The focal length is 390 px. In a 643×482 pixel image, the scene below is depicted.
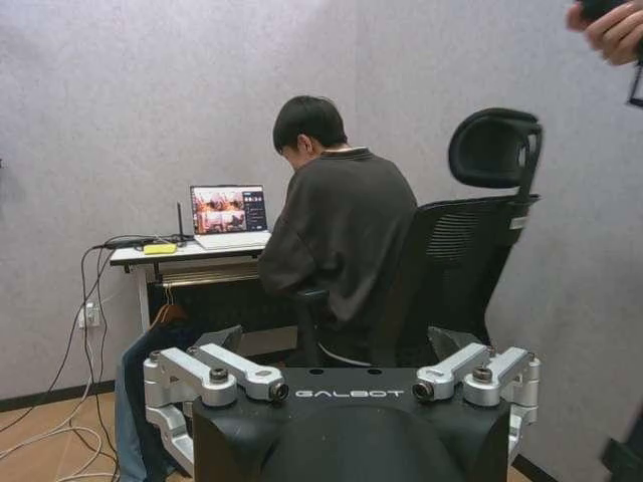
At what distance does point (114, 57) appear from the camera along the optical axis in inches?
69.07

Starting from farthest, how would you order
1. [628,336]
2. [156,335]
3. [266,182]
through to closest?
[266,182] > [156,335] > [628,336]

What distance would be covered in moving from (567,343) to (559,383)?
5.20 inches

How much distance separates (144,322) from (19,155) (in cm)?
89.4

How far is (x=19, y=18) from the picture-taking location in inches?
63.56

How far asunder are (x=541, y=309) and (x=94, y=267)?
184.6 cm

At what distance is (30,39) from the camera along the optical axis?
1634mm

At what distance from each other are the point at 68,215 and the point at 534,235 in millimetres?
1887

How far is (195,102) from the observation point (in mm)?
1906

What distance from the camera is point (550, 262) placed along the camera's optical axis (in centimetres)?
118.6

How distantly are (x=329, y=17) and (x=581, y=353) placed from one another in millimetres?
1952

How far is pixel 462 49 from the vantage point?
1446 millimetres

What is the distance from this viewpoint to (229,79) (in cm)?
195.1

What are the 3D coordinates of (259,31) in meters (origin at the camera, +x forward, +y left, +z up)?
(1.977, 0.282, 1.070)

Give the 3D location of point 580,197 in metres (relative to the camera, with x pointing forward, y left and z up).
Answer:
(1.086, -0.741, 0.127)

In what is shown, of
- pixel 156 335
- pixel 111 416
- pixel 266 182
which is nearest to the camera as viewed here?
pixel 156 335

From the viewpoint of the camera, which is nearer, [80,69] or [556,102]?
[556,102]

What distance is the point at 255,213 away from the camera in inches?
74.36

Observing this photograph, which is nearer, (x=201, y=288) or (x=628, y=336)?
(x=628, y=336)

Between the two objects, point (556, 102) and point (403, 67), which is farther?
point (403, 67)

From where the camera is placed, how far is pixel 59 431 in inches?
63.39

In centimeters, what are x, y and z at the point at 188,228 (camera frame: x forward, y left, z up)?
(195.7, 63.4, 7.1)

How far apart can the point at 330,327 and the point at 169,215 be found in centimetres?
119.2
